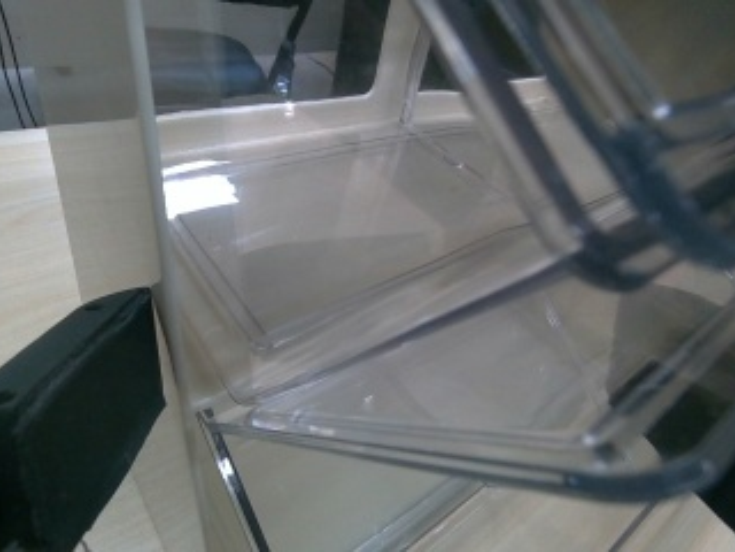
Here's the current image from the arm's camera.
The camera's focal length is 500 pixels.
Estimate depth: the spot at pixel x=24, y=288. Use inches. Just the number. 10.2
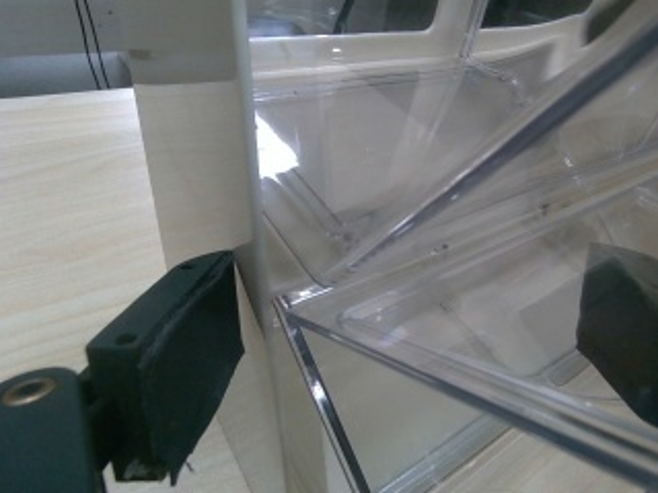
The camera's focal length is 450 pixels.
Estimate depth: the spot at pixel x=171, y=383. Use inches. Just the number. 2.8
